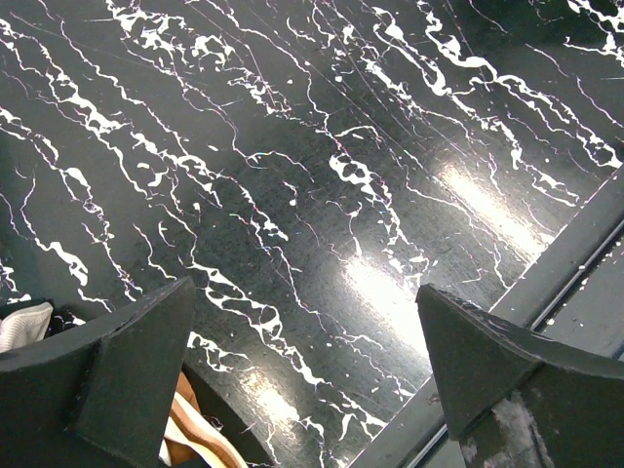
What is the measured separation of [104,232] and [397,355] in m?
0.29

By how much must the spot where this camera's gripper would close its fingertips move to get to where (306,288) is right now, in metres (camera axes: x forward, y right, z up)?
(0.193, -0.004, -0.026)

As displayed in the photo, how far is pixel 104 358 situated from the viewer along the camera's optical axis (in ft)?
0.27

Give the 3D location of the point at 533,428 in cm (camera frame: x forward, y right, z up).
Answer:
(7.3, 4.3, -3.7)

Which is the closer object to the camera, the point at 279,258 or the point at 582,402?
the point at 582,402

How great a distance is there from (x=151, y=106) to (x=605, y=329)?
0.47 m

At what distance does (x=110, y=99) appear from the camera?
1.240 feet

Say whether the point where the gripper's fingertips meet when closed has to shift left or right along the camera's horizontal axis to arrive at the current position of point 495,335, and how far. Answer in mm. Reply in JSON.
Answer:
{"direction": "right", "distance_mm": 45}

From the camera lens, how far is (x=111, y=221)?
1.163ft

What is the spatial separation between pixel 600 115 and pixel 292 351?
0.38 m

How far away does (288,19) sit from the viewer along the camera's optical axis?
1.293 ft

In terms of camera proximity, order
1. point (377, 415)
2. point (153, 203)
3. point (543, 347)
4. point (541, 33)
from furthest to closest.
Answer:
point (541, 33)
point (153, 203)
point (377, 415)
point (543, 347)

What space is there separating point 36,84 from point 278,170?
26.5cm

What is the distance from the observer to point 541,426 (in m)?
0.07

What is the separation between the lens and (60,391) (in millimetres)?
67

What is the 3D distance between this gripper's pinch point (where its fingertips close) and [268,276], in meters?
0.20

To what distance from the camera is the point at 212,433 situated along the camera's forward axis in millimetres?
284

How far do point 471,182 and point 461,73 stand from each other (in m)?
0.12

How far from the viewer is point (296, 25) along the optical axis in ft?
1.29

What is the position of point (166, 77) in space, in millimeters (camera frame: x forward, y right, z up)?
(382, -149, 162)

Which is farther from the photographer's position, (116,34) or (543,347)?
(116,34)

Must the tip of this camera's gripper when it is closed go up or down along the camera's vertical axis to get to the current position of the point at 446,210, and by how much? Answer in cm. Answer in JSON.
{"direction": "up", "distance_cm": 4.5}

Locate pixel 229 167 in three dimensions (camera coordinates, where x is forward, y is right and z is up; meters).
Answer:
(0.364, -0.080, 0.067)

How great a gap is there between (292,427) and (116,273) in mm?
208

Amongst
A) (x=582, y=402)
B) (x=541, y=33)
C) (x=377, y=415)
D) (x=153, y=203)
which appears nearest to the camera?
(x=582, y=402)

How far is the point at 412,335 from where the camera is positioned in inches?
13.14
